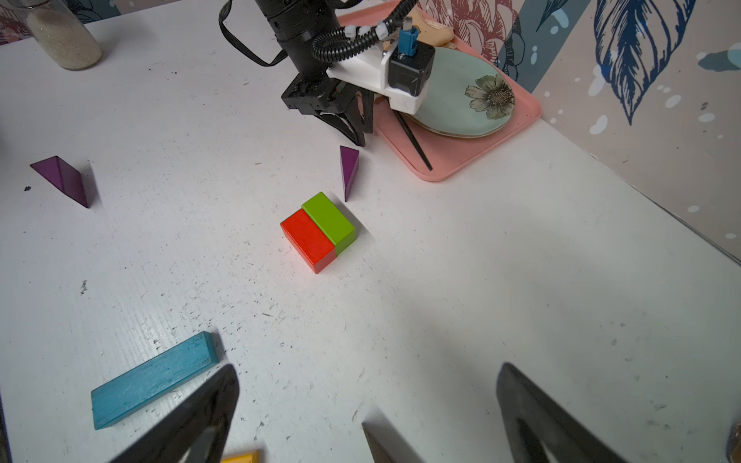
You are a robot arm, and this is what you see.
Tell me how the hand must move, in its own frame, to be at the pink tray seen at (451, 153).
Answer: right by 11.7 centimeters; up by 1.2 centimeters; forward by 32.1 centimeters
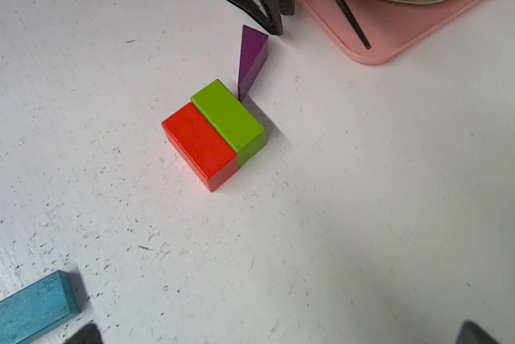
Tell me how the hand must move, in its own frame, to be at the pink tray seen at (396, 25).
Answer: right by 11.8 centimeters; up by 2.2 centimeters; forward by 31.9 centimeters
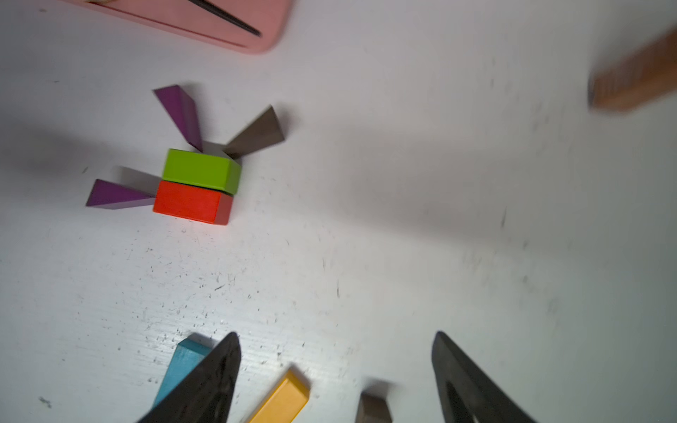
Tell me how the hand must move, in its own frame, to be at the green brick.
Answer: left by 13.5 centimeters; up by 1.9 centimeters; forward by 15.3 centimeters
